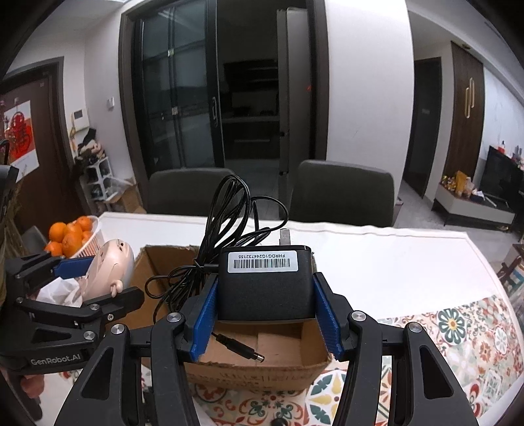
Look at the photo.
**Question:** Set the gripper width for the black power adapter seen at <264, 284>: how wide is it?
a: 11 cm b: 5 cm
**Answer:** b: 5 cm

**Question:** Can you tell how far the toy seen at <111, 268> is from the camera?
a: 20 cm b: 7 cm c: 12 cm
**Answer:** c: 12 cm

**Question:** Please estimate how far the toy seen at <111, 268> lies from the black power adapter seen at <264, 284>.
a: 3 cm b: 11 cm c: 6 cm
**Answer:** b: 11 cm

